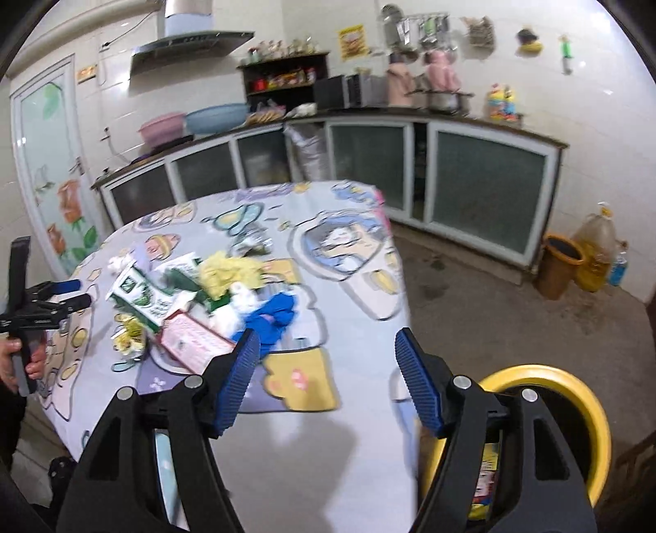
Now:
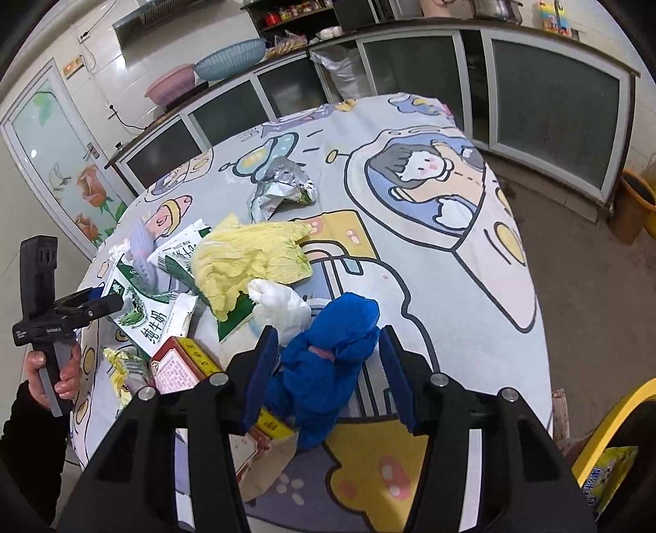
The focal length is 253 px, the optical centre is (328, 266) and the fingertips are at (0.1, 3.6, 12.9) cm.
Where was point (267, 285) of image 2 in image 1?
[242, 285]
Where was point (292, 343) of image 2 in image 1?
[251, 313]
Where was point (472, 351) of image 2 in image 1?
[348, 325]
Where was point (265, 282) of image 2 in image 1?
[241, 284]
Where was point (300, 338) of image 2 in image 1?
[256, 311]
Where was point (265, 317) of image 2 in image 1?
[239, 300]
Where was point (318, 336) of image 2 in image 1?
[266, 309]
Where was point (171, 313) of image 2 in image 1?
[175, 301]
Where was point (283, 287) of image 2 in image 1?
[249, 287]
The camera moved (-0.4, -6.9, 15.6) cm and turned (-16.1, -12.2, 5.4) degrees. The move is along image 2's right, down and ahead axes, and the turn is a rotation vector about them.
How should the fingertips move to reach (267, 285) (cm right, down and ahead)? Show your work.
Match in image 1: (242, 285)
Lens distortion: small
Without the rotation = (242, 285) rotated by (16.1, 12.2, -5.4) degrees = (297, 219)
Shift in y = 219 - 285 = -66 px
Pixels from centre = 219 - 266 = -47 px
Depth = (focal length · move down - pixels from centre · move ahead) / shift = (253 · (-6.9) - (-47) · 15.6) / (-66) = (-1745.7 - (-733.2)) / (-66) = -1012.5 / (-66) = 15.3 cm
Right of the camera = (x - centre x) · depth / focal length = (267 - 328) · 15.3 / 253 = -3.7 cm
Down from the camera = (y - centre y) · depth / focal length = (285 - 266) · 15.3 / 253 = 1.1 cm
Offset = (right, down, depth) - fingertips = (-3.7, 1.1, 15.3) - (0.1, 3.6, 12.9) = (-3.8, -2.5, 2.4) cm
Between the fingers? no
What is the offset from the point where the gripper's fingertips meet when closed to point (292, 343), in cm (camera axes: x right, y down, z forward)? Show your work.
Match in image 1: (251, 313)
Lens distortion: small
Without the rotation = (251, 313) rotated by (16.1, 12.2, -5.4) degrees = (309, 245)
Shift in y = 245 - 343 = -98 px
Pixels from centre = 245 - 266 = -21 px
Depth = (focal length · move down - pixels from centre · move ahead) / shift = (253 · (-6.9) - (-21) · 15.6) / (-98) = (-1745.7 - (-327.6)) / (-98) = -1418.1 / (-98) = 14.5 cm
Right of the camera ≈ -2.2 cm
Down from the camera ≈ 4.6 cm
Offset = (right, down, depth) - fingertips = (-2.2, 4.6, 14.5) - (0.1, 3.6, 12.9) = (-2.3, 1.0, 1.6) cm
Between the fingers? maybe
